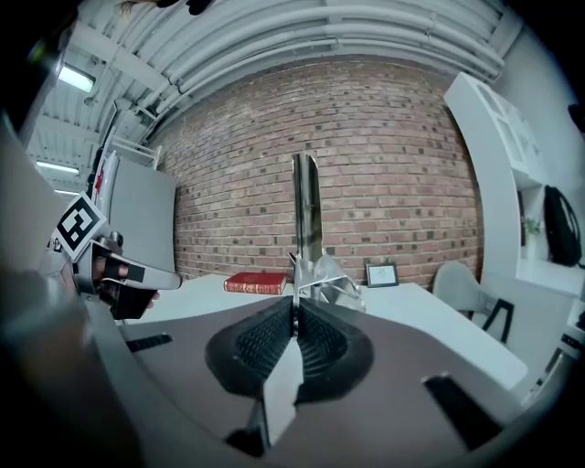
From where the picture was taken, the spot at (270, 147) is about 29.2 inches away.
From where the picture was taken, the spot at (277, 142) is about 28.7 inches away.
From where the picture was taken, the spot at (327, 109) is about 25.8 inches away.
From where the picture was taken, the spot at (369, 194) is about 23.8 inches away.
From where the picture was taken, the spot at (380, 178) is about 23.2 inches away.
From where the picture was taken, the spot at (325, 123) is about 25.9 inches away.
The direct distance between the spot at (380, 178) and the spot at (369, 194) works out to 4.0 inches.
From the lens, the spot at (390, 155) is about 22.6 inches away.
